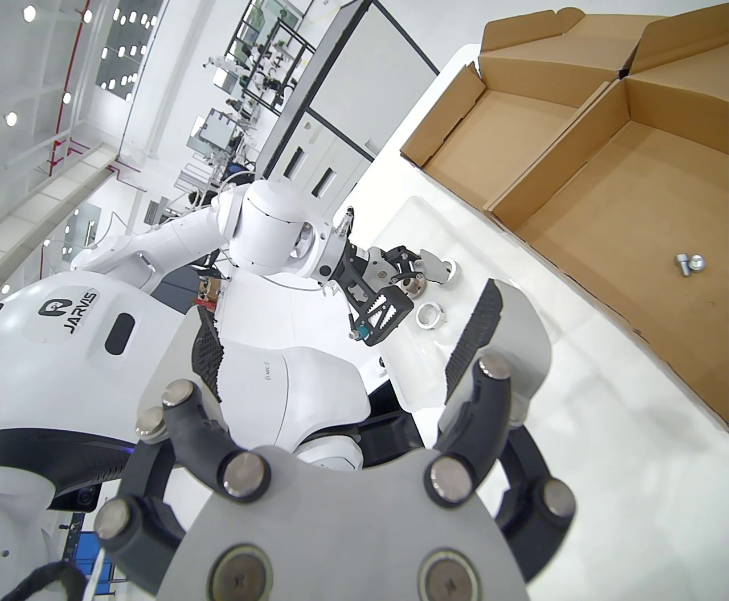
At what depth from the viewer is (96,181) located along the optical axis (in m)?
5.288

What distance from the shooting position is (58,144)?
16.088ft

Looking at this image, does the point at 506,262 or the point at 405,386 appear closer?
the point at 506,262

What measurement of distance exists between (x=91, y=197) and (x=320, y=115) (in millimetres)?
6857

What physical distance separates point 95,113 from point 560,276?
774.6 cm

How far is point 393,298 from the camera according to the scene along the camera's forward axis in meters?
0.276

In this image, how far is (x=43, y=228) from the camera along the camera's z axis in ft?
14.970

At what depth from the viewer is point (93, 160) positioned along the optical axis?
17.174 feet

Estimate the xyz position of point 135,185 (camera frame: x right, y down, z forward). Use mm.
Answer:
(-4477, -2230, 5696)

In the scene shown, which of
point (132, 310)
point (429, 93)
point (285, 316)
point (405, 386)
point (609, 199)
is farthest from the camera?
point (285, 316)

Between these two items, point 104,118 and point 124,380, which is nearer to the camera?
point 124,380

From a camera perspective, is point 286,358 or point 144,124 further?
point 144,124

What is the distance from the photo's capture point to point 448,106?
55.6cm

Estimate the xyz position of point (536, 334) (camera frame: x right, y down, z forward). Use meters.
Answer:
(0.055, 0.013, 0.077)

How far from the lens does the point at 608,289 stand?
0.923 ft

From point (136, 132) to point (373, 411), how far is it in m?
7.217

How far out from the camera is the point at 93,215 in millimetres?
5408

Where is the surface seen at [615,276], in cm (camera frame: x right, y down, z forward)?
(30.0, -1.5, 28.0)

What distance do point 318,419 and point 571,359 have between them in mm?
391

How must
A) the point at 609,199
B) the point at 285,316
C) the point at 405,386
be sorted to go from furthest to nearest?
1. the point at 285,316
2. the point at 405,386
3. the point at 609,199

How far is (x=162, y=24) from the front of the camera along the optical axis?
14.226 feet

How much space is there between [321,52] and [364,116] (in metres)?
0.263

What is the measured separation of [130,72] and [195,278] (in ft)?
13.739
